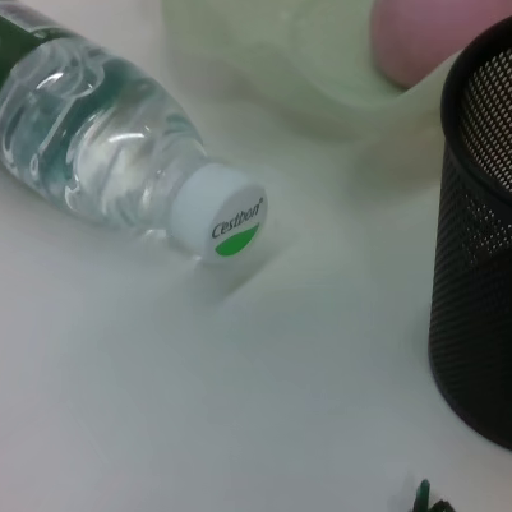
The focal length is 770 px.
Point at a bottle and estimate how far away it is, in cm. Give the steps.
Location: (90, 127)
Edge pixels: (44, 199), (121, 59)
Size in the image = sqrt((121 - 44)^2 + (199 - 59)^2) = 160 px
Real size: about 5.6 cm
Depth = focal length * real size / size in the image = 770 * 5.6 / 160 = 26.9 cm
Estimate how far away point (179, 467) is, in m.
0.240
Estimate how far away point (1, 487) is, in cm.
24.0
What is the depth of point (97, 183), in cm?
25.8
